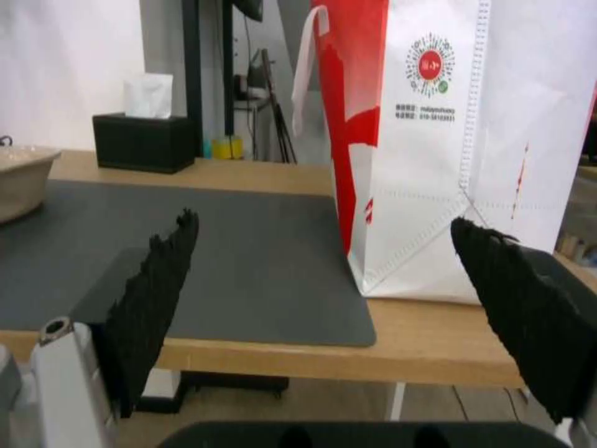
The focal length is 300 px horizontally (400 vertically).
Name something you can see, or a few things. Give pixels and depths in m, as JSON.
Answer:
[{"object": "beige pulp bowl", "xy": [18, 177], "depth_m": 0.455}]

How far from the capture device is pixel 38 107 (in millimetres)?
888

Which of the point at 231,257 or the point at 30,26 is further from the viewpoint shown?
the point at 30,26

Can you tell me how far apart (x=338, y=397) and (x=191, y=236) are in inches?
50.17

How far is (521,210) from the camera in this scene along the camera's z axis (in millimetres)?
316

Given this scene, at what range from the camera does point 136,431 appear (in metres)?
1.089

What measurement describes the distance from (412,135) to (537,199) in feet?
0.463

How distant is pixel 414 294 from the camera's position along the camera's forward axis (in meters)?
0.354

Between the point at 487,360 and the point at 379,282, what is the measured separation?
0.121 metres

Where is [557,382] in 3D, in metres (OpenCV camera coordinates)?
(0.070, 0.032, 0.080)

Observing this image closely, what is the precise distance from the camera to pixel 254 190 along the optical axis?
66.4 centimetres

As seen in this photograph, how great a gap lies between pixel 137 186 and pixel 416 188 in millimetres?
574

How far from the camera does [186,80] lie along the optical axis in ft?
3.196

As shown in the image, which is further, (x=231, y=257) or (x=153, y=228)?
(x=153, y=228)

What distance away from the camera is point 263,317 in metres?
0.329

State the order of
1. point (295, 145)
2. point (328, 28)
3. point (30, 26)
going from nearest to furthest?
point (328, 28), point (30, 26), point (295, 145)

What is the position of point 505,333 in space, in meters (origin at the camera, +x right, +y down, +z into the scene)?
(0.068, 0.026, 0.097)

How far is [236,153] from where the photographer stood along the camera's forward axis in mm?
1165
